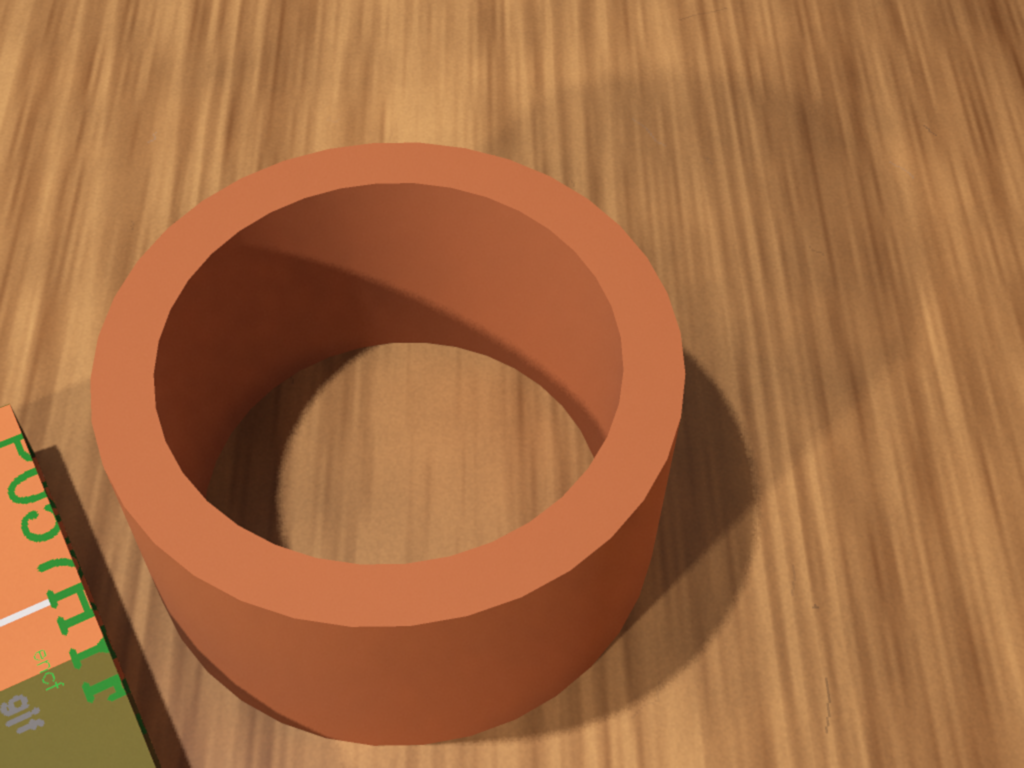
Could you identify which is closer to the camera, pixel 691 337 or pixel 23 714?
pixel 23 714

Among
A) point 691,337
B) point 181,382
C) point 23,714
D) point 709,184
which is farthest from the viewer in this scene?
point 709,184

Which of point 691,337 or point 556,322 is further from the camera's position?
point 691,337

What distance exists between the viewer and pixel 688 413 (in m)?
0.279

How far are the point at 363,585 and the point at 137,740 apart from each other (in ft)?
0.162

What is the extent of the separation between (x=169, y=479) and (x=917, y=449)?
0.146 metres

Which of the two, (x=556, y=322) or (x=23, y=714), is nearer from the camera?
(x=23, y=714)

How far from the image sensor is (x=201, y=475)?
262 millimetres

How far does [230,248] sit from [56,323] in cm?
6.7

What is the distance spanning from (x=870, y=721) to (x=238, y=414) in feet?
0.431

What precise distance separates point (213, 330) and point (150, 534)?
0.176 feet

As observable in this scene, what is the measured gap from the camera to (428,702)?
0.736ft

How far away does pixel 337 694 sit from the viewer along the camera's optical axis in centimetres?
22.2

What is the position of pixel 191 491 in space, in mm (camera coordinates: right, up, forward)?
(-49, -16, 212)

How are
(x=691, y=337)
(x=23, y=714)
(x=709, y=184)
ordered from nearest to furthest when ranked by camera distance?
(x=23, y=714) → (x=691, y=337) → (x=709, y=184)

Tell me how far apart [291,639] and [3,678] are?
5.4cm

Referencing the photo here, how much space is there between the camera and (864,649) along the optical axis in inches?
9.87

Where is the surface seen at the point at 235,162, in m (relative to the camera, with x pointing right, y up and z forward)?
(-0.063, 0.050, 0.316)

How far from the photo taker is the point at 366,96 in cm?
32.9

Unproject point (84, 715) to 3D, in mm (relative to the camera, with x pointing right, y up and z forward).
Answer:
(-68, -53, 223)

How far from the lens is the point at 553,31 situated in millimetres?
342

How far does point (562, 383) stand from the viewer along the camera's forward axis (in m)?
0.273

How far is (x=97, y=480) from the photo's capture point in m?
0.268
